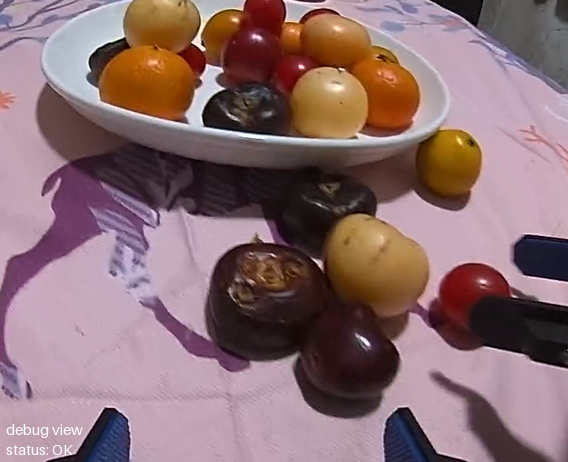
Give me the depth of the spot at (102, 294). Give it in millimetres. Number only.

159

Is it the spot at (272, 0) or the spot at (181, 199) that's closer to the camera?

spot at (181, 199)

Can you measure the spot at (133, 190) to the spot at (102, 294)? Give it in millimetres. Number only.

61

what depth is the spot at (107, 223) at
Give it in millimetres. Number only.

187

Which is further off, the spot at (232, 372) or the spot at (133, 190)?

spot at (133, 190)

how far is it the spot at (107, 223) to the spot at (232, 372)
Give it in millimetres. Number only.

88

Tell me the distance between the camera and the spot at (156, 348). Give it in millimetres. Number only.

147

